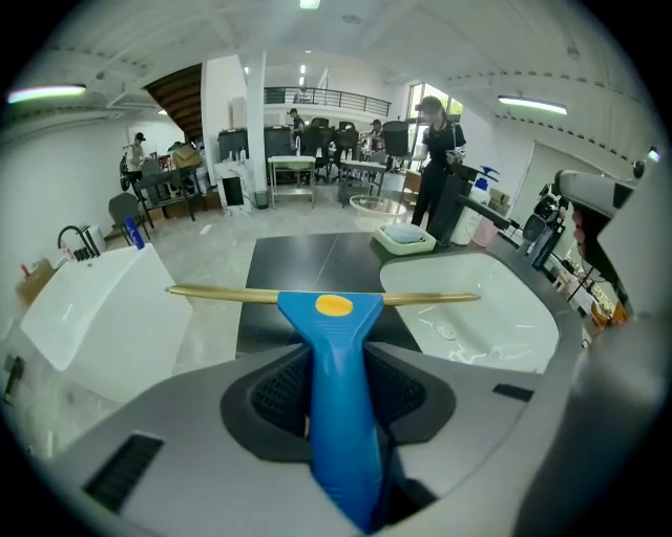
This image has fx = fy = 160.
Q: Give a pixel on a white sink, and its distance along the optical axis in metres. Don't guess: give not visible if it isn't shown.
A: x=478, y=309, 0.21 meters
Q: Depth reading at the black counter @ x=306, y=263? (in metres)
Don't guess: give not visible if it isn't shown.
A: Approx. 0.26 meters.
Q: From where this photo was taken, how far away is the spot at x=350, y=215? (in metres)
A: Approx. 2.65 meters.
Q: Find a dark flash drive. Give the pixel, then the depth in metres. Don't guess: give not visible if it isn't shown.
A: not visible
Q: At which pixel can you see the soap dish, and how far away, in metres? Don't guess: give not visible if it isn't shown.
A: x=406, y=240, 0.31 meters
